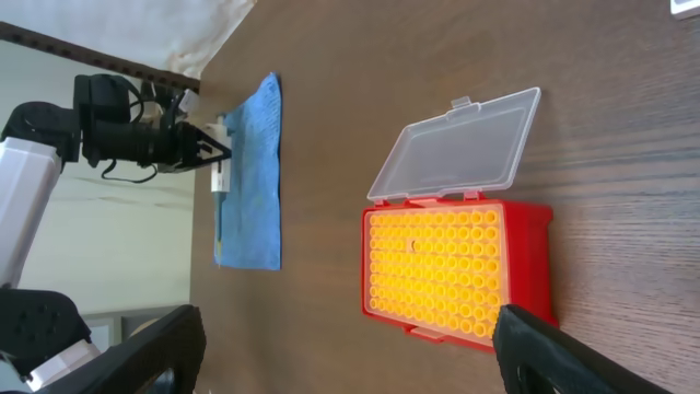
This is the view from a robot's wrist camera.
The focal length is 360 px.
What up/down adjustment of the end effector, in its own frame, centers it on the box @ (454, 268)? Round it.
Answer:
down 7 centimetres
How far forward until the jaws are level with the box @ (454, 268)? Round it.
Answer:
10 centimetres
